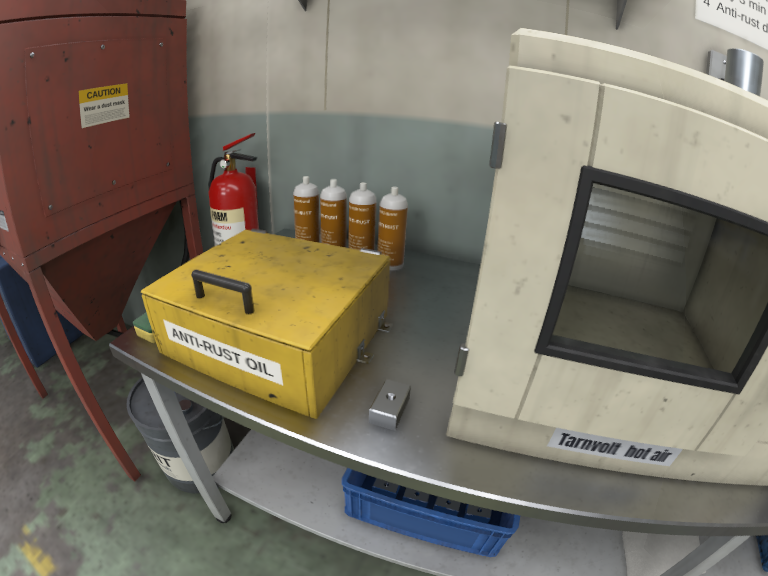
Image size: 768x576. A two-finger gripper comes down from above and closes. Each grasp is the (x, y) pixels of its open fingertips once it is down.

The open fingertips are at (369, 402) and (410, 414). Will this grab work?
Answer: Yes

